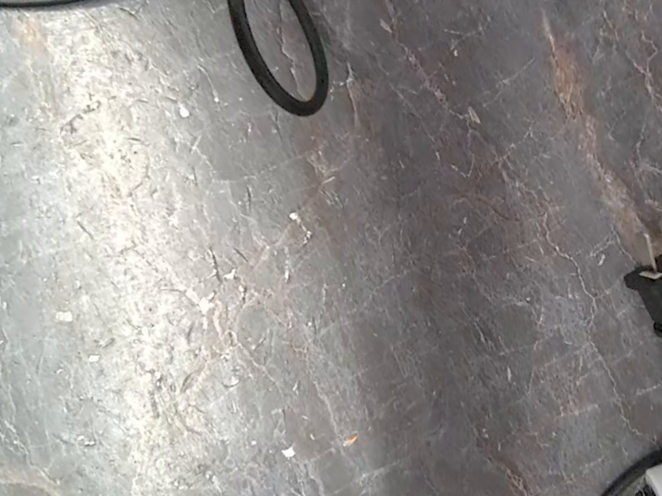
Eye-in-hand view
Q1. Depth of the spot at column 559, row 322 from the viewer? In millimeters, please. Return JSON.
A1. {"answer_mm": 236}

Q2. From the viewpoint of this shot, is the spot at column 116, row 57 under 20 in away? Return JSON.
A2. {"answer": true}

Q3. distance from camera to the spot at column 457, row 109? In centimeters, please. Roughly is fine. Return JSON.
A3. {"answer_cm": 24}

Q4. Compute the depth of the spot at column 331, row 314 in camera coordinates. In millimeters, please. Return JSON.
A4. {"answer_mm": 253}

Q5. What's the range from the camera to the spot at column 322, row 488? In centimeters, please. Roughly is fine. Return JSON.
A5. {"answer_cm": 26}

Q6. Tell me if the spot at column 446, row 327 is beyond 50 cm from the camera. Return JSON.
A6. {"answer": false}

